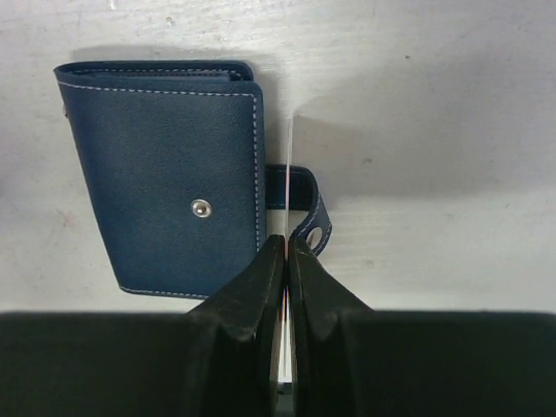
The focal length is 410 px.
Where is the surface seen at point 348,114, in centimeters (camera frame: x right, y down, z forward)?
(2.6, -3.5, 14.9)

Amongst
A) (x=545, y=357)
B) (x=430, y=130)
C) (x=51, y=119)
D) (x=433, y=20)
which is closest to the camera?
(x=545, y=357)

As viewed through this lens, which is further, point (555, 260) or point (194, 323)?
point (555, 260)

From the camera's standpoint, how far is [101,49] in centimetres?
15.0

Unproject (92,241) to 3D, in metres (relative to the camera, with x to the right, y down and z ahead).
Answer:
(-0.092, 0.016, 0.206)

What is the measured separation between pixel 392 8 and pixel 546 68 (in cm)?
5.6

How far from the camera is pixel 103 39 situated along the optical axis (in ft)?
0.486

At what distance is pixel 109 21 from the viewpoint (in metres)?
0.144

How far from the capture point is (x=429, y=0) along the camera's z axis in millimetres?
124

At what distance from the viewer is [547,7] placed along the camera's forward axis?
0.394ft

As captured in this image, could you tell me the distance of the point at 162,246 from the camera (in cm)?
17.8

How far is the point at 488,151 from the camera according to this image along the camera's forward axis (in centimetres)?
14.9

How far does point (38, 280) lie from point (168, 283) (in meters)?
0.091

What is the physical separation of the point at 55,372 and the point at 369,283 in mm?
175

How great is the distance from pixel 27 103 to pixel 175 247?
85 mm

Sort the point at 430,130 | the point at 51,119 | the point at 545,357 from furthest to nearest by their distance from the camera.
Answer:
the point at 51,119
the point at 430,130
the point at 545,357

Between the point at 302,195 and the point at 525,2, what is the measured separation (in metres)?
0.101

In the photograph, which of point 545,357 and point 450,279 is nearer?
point 545,357

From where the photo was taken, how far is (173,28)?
142mm

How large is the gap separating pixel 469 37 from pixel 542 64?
0.026 metres

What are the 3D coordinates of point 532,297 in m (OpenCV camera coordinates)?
(0.119, 0.042, 0.184)

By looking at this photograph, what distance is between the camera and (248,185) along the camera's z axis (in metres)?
0.153

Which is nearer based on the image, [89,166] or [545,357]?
[545,357]
